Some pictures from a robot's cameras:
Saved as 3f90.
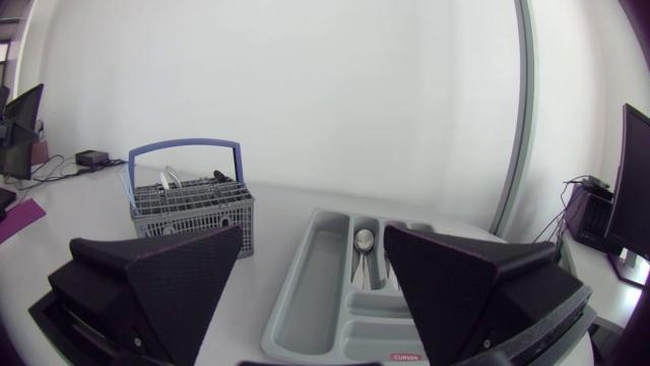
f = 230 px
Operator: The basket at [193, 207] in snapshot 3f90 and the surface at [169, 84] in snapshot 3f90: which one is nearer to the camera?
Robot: the basket at [193, 207] in snapshot 3f90
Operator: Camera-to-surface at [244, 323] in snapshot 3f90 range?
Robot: approx. 258 mm
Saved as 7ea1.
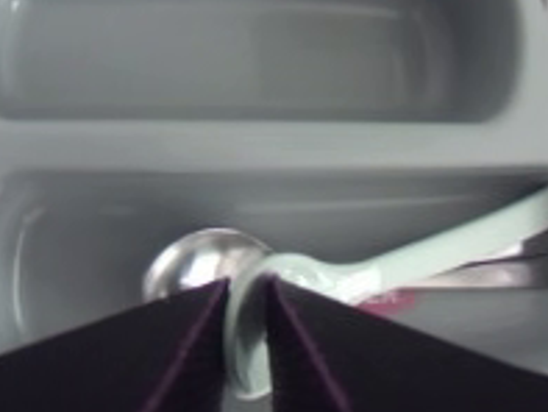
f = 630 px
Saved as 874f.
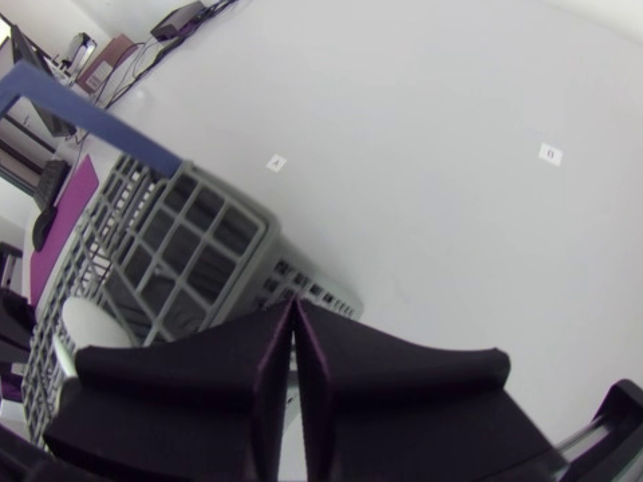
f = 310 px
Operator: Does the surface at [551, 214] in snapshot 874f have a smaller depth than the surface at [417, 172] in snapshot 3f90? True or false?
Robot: true
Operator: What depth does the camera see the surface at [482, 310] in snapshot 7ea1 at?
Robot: approx. 183 mm
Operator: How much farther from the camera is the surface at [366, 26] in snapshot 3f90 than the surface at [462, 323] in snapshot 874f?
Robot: 485 mm
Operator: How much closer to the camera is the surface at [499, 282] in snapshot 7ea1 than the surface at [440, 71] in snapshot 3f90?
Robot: 476 mm
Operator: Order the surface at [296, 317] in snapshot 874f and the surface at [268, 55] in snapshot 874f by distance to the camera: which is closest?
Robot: the surface at [296, 317] in snapshot 874f
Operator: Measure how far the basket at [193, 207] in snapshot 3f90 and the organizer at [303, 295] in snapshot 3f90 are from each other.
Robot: approx. 222 mm
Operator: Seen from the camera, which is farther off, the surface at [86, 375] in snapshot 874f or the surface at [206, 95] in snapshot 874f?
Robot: the surface at [206, 95] in snapshot 874f
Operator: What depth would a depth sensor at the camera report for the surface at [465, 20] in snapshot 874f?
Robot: approx. 253 mm
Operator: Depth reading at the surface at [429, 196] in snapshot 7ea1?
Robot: approx. 176 mm
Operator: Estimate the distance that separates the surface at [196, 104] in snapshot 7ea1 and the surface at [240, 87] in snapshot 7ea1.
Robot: approx. 12 mm
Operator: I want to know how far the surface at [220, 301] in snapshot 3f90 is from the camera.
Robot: approx. 288 mm
